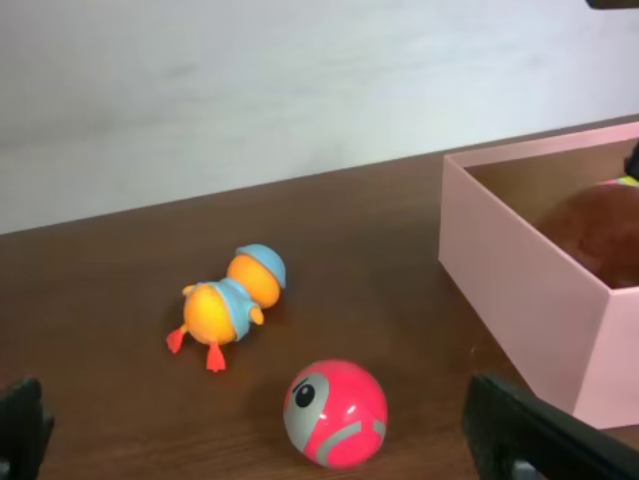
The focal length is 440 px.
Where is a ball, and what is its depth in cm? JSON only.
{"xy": [335, 409], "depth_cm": 22.5}
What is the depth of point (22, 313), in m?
0.451
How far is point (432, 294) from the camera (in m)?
0.367
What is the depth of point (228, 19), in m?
0.525
